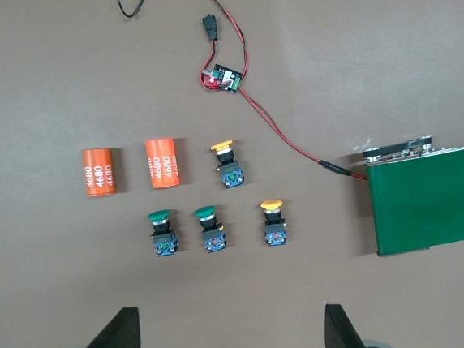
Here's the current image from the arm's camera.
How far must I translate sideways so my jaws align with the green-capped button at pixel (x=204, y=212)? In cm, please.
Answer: left 7.8 cm
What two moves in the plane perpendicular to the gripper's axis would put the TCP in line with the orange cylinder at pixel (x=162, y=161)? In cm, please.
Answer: left 14.3 cm / up 8.4 cm
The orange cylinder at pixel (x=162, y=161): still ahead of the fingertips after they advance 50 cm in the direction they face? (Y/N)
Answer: N
